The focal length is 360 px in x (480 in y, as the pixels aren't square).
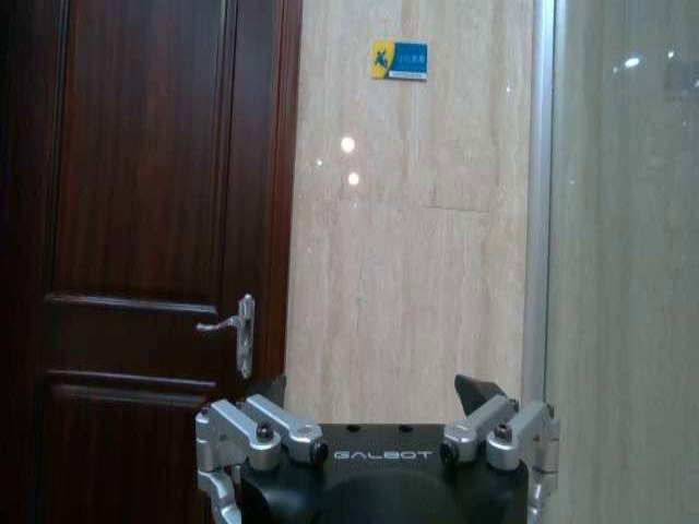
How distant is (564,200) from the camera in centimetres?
67.5

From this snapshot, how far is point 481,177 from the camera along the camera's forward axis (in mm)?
723

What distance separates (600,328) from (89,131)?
1.14m

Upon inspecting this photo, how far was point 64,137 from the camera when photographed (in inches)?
32.77

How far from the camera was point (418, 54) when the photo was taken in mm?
747

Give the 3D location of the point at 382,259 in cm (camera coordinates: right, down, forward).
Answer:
(5.7, -1.5, 71.8)

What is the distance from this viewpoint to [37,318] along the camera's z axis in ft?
2.64

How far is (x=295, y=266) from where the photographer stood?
0.73 metres

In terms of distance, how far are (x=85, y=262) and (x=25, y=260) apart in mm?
136

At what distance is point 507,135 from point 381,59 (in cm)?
28.7

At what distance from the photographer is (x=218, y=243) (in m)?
0.82

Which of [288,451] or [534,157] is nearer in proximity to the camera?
[288,451]

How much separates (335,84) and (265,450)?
70.9cm

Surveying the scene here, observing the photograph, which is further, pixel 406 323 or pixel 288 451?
pixel 406 323

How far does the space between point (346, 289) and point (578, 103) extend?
1.736 feet

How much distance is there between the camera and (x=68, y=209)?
2.703ft

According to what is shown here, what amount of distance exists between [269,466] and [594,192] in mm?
744

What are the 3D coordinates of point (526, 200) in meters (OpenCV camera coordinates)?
(0.352, -0.106, 0.724)

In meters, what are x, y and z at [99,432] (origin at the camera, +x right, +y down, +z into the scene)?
(-0.582, 0.280, 0.801)

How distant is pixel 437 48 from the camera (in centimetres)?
74.5
